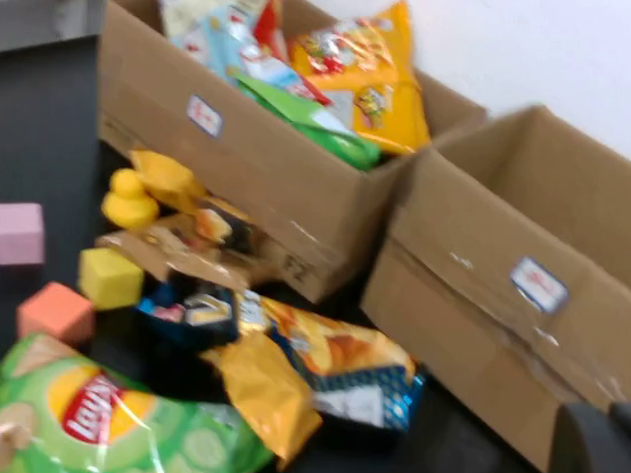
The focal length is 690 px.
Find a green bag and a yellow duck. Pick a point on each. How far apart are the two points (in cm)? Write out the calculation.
Green bag: pixel (309, 116), depth ≈ 54.6 cm
Yellow duck: pixel (129, 208), depth ≈ 61.5 cm
Difference across the image ≈ 17.5 cm
Depth difference = 61.5 - 54.6 = 6.9 cm
Straight-line distance = sqrt(difference across the image^2 + depth difference^2) = sqrt(17.5^2 + 6.9^2) = 18.8 cm
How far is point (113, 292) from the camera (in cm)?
52.5
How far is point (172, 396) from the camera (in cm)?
49.2
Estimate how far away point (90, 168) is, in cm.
65.6
